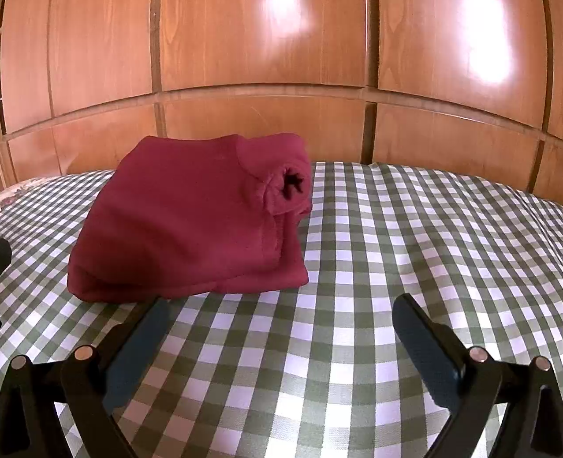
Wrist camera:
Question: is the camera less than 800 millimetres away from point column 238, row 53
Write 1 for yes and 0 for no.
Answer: 1

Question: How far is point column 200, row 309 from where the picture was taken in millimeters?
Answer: 189

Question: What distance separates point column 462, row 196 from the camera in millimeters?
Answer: 331

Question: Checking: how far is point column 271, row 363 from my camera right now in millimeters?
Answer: 153

